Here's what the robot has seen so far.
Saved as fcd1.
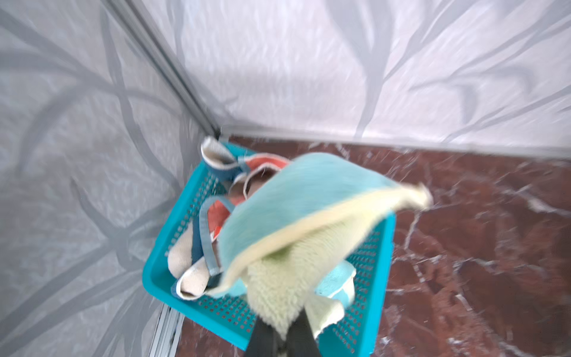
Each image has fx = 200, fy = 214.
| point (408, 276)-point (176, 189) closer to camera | point (408, 276) |
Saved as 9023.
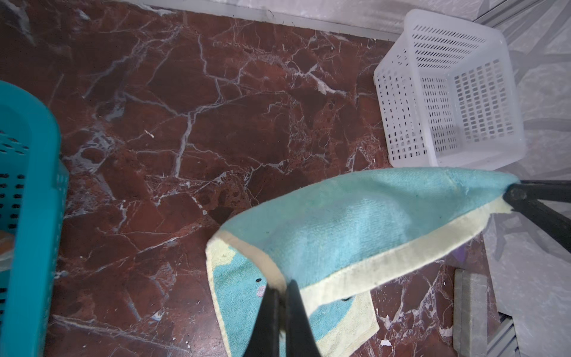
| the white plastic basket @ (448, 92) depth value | 0.517 meters |
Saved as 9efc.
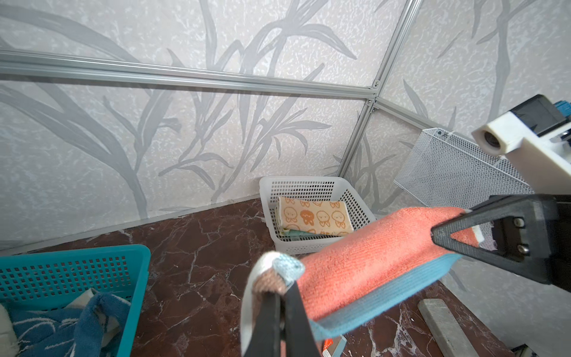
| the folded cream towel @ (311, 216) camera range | 0.689 meters |
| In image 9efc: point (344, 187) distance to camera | 0.754 meters |
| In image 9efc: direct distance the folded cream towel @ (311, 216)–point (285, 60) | 0.457 meters |
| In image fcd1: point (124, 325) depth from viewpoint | 0.358 meters |
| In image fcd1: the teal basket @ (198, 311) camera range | 0.294 meters |
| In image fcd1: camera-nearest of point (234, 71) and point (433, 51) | point (433, 51) |
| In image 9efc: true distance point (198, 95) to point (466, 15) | 0.743 meters |
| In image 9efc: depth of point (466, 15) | 0.543 meters |
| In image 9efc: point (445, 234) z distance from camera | 0.195 meters |
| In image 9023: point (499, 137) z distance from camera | 0.472 meters |
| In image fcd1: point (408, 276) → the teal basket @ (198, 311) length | 0.369 meters |
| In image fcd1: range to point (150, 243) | 0.400 meters |
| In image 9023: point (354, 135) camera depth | 0.381 meters |
